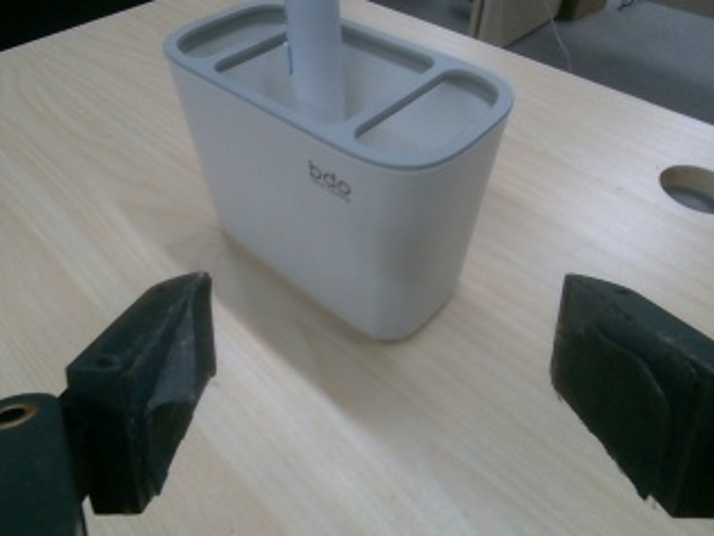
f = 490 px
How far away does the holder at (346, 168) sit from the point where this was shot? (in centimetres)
It's 16.3 cm away.

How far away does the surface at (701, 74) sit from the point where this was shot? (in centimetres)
It's 173.8 cm away.

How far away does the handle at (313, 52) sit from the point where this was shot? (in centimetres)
It's 20.4 cm away.

